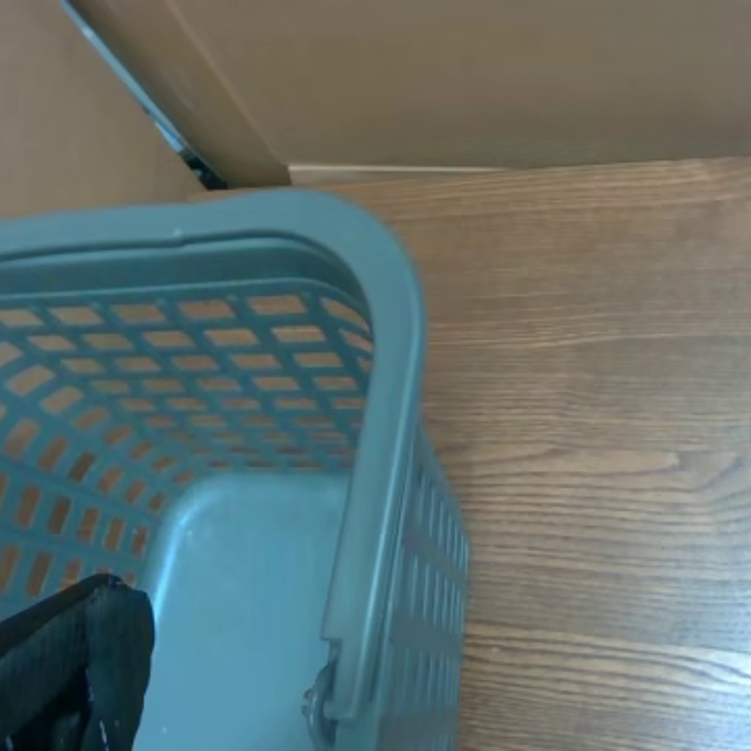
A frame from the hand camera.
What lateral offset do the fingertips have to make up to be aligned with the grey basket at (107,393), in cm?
left 20.2
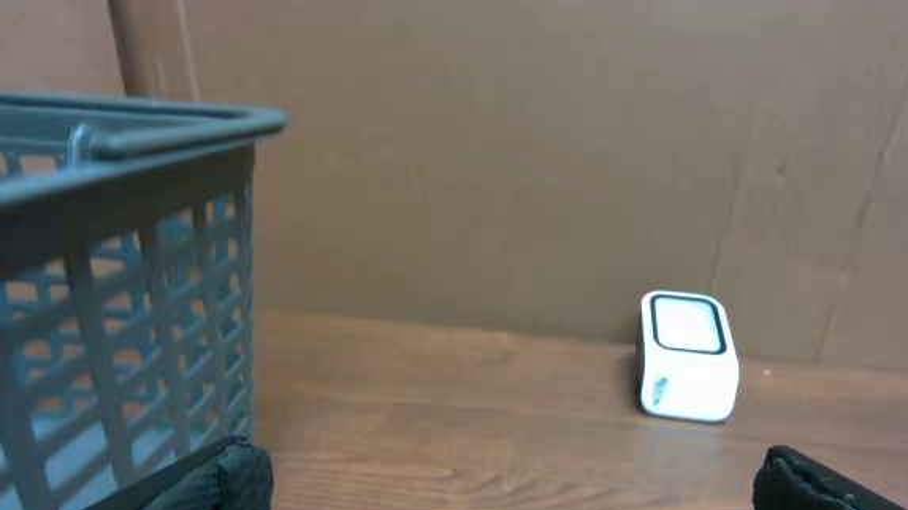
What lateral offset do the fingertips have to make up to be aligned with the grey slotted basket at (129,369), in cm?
left 16.5
